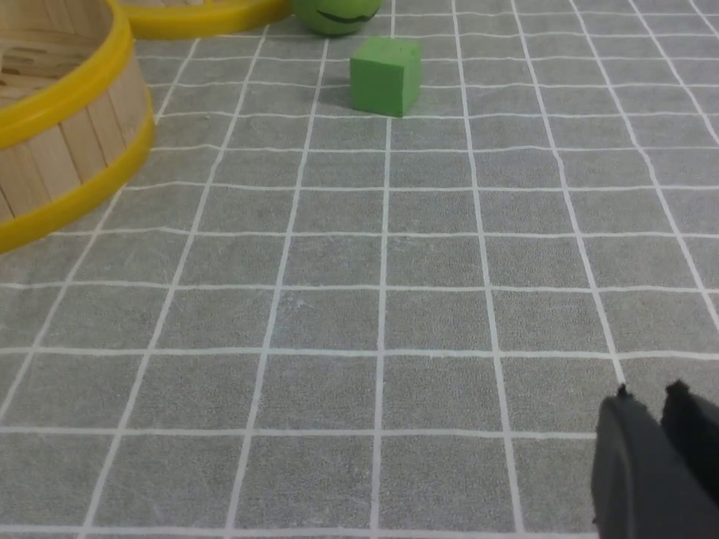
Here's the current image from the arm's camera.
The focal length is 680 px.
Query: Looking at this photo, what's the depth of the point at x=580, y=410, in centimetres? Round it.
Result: about 26 centimetres
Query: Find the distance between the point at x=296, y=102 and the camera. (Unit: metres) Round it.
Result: about 0.45 metres
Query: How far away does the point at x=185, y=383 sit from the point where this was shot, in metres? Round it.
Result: about 0.28 metres
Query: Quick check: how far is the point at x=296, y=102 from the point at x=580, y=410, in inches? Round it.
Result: about 11 inches
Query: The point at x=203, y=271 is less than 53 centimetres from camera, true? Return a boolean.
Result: true
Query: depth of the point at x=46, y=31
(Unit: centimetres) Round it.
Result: about 47 centimetres
